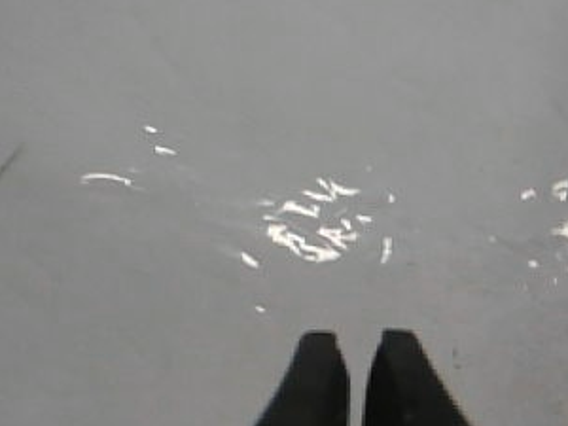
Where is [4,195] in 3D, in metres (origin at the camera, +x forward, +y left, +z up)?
(0.218, 0.063, 0.004)

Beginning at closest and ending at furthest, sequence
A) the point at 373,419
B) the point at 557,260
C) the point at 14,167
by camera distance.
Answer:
the point at 373,419, the point at 14,167, the point at 557,260

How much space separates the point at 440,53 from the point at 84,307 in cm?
10.7

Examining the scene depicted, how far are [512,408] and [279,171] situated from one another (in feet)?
0.29

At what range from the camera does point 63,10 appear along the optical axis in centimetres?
21.6

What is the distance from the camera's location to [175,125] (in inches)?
8.84

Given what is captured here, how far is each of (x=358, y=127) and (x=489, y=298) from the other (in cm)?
5.7

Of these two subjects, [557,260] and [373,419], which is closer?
[373,419]

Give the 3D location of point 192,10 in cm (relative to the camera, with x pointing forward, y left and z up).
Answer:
(22.2, 2.2, 4.8)

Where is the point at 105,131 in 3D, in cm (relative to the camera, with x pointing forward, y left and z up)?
(22.1, 4.1, 1.9)

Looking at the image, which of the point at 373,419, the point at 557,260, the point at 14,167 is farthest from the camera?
the point at 557,260

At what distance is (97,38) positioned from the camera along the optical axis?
0.22m

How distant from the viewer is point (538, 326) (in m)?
0.25

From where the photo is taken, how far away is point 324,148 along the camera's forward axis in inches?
9.18

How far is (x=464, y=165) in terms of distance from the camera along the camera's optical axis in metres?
0.24

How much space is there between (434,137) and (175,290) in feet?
0.25

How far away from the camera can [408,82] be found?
0.773ft

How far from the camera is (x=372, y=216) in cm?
23.7

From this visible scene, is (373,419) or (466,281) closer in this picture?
(373,419)

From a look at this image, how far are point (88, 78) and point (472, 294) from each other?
111 mm

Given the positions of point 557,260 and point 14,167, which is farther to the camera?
point 557,260

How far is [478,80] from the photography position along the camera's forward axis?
23.9cm
